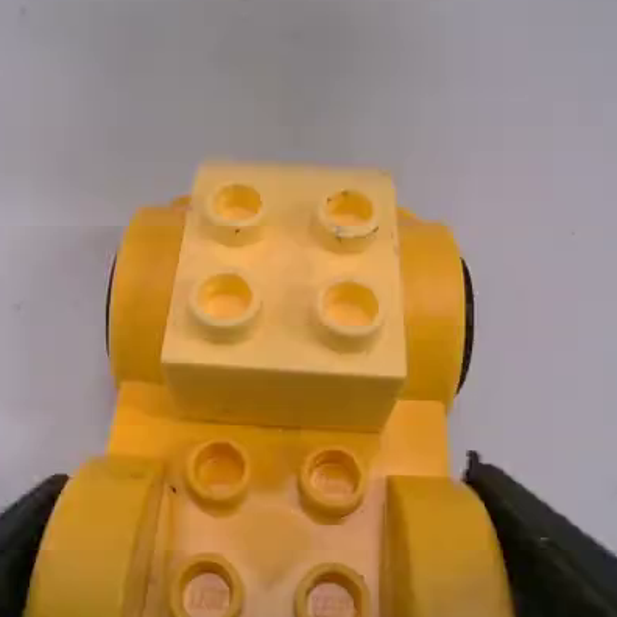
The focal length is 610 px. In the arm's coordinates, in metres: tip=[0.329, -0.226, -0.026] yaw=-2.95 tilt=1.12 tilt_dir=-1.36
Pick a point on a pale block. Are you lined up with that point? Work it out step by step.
Pale block: pixel (287, 264)
Going straight down, the gripper lands at: (270, 502)
Gap right in the image ~ 0.003 m
Gap up in the image ~ 0.025 m
Image right, in the arm's axes = (cos(yaw), sin(yaw)) = (cos(-2.95), sin(-2.95)) = (-0.982, -0.190)
Image up, in the arm's axes = (-sin(yaw), cos(yaw)) = (0.190, -0.982)
Move = gap right * image right + gap up * image up = 0.003 * (-0.982, -0.190) + 0.025 * (0.190, -0.982) = (0.002, -0.025) m
Target = tip + move = (0.329, -0.226) + (0.002, -0.025) = (0.331, -0.251) m
Distance to move = sqrt(0.002**2 + (-0.025)**2) = 0.025 m
Lined up (within 0.02 m)? 0.025 >= 0.02, so no
